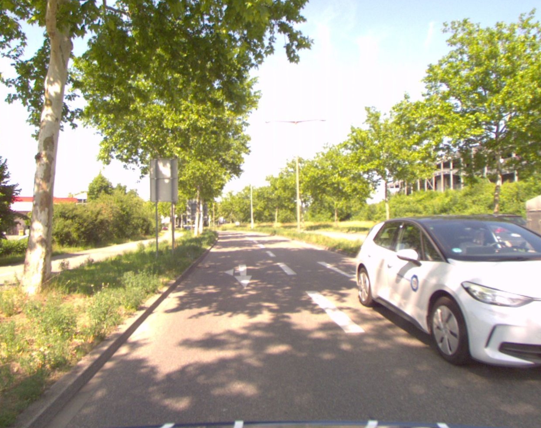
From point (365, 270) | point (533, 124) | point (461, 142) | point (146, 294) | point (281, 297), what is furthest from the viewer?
point (461, 142)

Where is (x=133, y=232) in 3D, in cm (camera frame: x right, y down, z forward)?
(-1598, 220, 4470)

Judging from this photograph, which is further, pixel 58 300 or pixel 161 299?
pixel 161 299

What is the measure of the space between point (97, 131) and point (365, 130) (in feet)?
87.9

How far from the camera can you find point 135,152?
749 inches

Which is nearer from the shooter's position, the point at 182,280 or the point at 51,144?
the point at 51,144

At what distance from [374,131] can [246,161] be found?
12642 millimetres

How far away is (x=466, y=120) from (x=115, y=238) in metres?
28.0

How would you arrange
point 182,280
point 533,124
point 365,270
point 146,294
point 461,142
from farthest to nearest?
point 461,142, point 533,124, point 182,280, point 146,294, point 365,270

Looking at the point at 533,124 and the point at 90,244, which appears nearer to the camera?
the point at 533,124

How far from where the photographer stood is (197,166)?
3241 cm

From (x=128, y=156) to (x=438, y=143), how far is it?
54.8ft

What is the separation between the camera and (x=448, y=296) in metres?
4.54

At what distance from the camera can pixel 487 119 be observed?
2129 cm

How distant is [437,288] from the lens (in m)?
4.63

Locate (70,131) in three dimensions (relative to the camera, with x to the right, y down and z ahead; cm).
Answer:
(-556, -228, 1058)

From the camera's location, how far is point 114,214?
1332 inches

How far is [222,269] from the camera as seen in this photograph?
13.9m

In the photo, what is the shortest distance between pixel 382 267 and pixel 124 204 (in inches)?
1338

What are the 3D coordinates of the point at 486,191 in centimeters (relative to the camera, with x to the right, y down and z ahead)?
(2677, -270, 5201)

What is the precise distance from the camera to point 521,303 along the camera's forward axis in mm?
4363

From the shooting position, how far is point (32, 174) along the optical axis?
6.84 m

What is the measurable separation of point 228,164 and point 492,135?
67.9 ft
